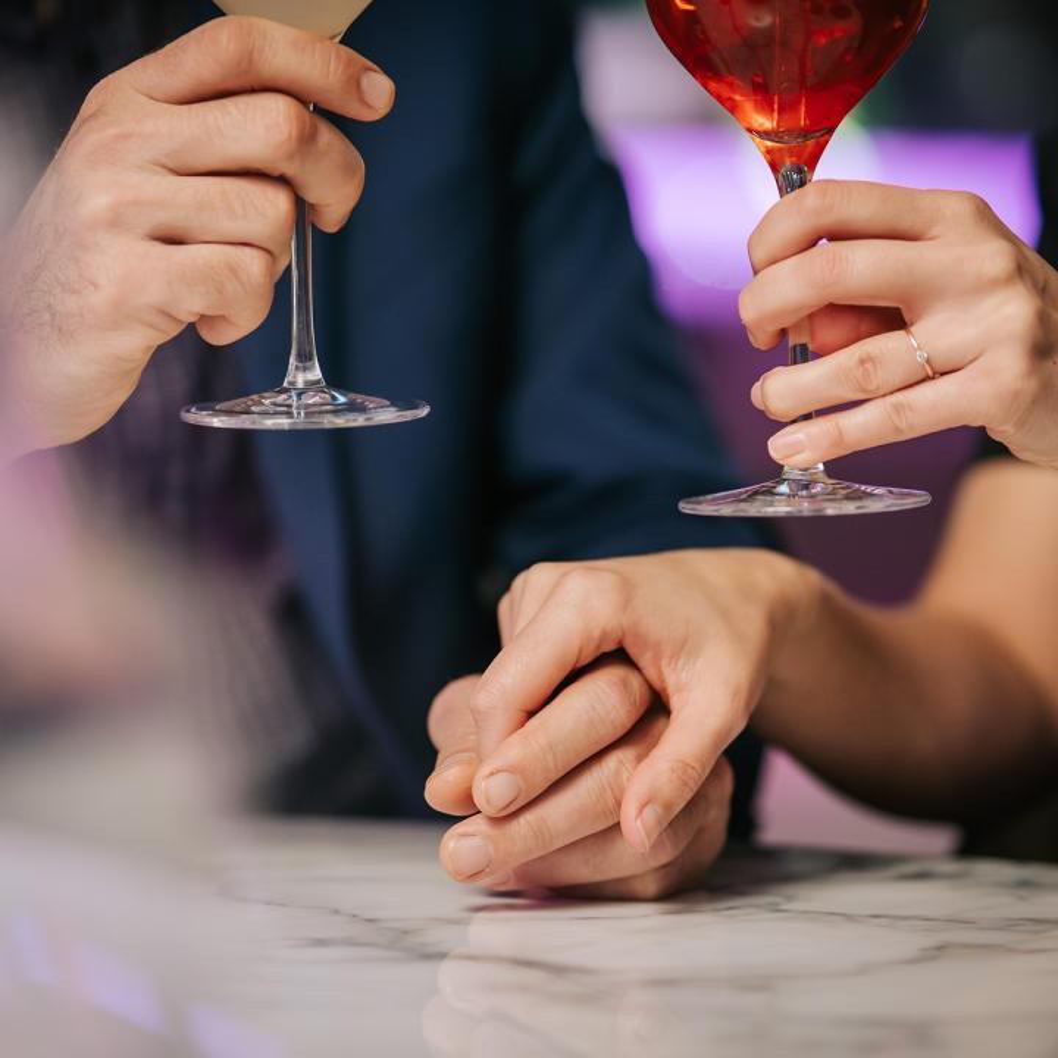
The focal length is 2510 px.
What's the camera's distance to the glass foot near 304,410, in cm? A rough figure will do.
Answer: Looks like 75 cm.
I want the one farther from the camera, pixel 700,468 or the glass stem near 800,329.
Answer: Pixel 700,468 is the more distant one.
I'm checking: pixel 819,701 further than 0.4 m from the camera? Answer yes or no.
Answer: yes
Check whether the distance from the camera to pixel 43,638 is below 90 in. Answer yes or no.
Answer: yes
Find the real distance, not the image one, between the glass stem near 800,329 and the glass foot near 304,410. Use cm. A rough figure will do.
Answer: Estimated: 15 cm.
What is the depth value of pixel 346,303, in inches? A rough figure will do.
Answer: Looks like 43 in.
